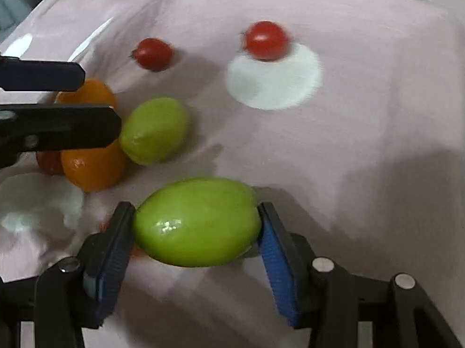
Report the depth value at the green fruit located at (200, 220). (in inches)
3.8
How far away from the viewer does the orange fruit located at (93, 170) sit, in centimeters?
16.0
